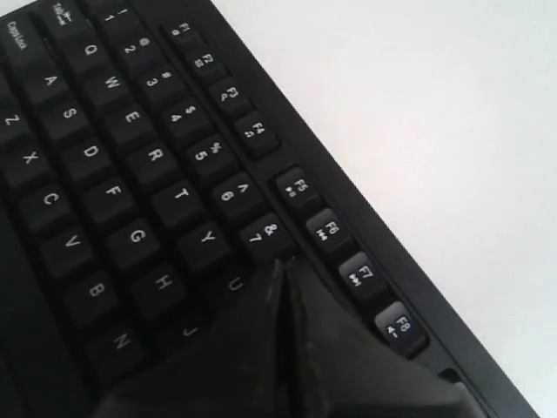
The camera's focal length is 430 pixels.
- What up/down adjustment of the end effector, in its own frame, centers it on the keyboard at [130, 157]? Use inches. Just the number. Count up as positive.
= 1.2
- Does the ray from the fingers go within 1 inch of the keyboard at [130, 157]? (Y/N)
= N
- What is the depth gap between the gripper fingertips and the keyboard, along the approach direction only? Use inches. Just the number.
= 2.0
